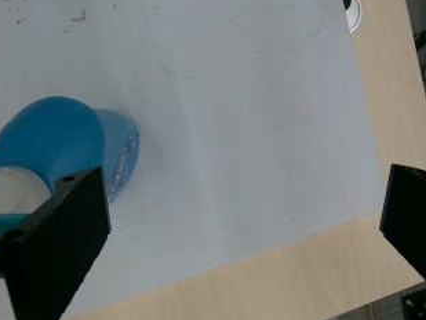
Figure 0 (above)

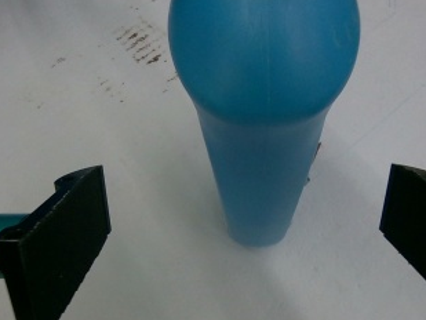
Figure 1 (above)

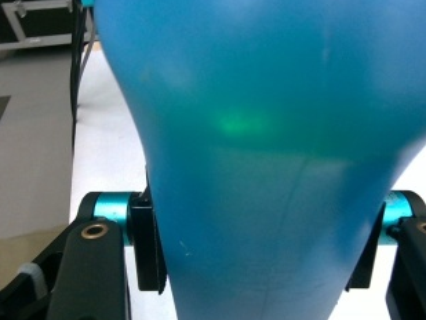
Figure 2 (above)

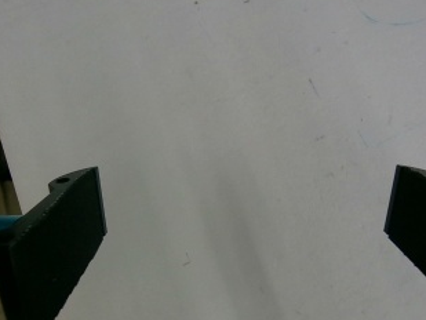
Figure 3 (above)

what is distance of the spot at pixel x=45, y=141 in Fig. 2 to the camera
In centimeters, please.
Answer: 151.3
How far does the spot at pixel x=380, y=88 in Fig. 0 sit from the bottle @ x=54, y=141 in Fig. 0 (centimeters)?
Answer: 35.3
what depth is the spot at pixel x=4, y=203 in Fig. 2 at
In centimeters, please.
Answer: 123.5
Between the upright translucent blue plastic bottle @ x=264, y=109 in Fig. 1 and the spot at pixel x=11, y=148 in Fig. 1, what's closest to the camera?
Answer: upright translucent blue plastic bottle @ x=264, y=109 in Fig. 1
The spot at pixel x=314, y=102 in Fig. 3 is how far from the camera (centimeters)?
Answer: 22.4
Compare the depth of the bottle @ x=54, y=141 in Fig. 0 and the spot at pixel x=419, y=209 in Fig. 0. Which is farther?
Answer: bottle @ x=54, y=141 in Fig. 0
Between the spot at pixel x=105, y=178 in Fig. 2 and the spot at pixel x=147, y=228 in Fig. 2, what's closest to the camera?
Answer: spot at pixel x=147, y=228 in Fig. 2
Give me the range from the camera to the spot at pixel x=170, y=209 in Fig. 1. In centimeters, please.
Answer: 22.7
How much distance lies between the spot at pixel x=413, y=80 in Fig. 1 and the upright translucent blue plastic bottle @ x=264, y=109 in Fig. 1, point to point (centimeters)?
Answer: 25.3
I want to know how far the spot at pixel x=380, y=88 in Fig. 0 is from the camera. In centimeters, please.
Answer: 35.0
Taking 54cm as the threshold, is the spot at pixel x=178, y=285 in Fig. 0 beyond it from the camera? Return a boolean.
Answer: false
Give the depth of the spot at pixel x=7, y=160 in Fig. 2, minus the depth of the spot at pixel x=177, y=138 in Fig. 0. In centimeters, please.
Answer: 110.9
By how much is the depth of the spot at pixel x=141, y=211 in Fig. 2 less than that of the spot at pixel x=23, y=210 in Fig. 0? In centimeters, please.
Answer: 2.6
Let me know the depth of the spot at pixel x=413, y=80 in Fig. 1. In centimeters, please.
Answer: 25.9
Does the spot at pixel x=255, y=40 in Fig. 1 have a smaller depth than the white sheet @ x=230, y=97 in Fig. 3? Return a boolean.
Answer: true
